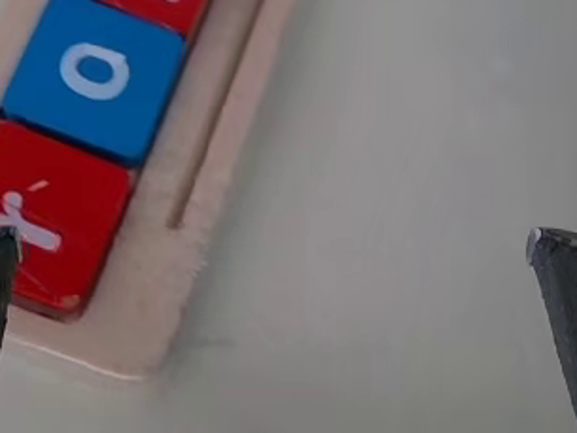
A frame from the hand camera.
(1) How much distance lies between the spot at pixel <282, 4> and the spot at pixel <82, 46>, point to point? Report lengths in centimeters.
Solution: 5.0 centimeters
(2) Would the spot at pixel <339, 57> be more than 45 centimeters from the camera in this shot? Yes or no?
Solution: No
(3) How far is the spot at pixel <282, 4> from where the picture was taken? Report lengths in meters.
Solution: 0.177 meters
